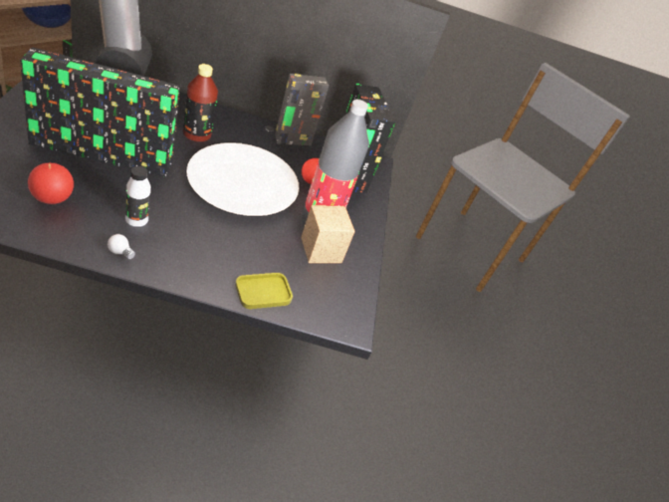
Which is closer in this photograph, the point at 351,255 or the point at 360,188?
the point at 351,255

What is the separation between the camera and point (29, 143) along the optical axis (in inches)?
49.85

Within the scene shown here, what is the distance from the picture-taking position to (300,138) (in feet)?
5.011

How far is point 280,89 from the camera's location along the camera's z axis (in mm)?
1660

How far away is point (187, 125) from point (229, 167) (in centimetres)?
15.0

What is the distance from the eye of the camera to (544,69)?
2.523 metres

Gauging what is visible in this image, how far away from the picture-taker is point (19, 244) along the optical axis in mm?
1074

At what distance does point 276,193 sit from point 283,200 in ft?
0.116

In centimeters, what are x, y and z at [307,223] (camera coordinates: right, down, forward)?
(-5.9, -5.8, 125.6)

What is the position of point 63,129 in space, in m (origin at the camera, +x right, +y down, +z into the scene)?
(-0.575, -0.256, 1.238)

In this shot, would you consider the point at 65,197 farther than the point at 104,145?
No

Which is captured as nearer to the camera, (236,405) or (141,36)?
(141,36)

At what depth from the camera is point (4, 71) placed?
7.132ft

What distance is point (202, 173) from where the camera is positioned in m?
1.340

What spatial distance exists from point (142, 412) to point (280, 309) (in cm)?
95.3

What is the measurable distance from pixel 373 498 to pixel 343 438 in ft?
0.694

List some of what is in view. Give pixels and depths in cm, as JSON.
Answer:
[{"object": "bulb", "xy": [119, 246], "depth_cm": 109.9}, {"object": "tray", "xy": [263, 290], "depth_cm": 115.4}, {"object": "box", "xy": [327, 234], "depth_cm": 119.5}]

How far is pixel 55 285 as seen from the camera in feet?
6.845
